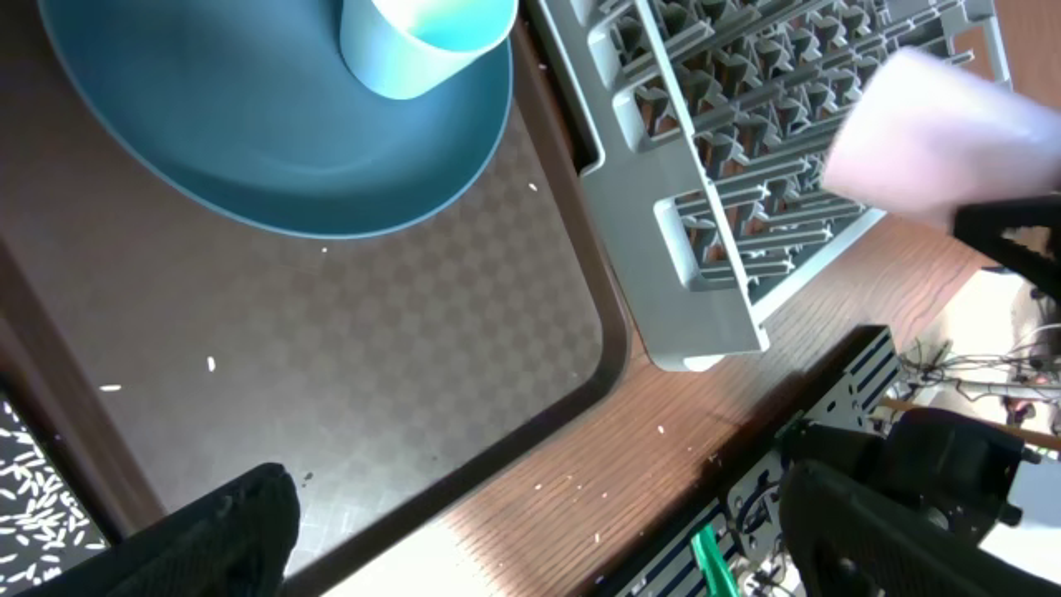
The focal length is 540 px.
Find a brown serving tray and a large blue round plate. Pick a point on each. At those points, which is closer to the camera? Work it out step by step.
Brown serving tray: pixel (410, 349), depth: about 31.3 cm
Large blue round plate: pixel (216, 82), depth: about 26.5 cm
Compare the depths: 26.5 < 31.3
Closer to the camera: large blue round plate
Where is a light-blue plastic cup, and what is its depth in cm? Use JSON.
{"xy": [410, 40], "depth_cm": 22.9}
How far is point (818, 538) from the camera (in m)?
0.085
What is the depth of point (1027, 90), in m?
0.661
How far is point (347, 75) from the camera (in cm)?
29.8
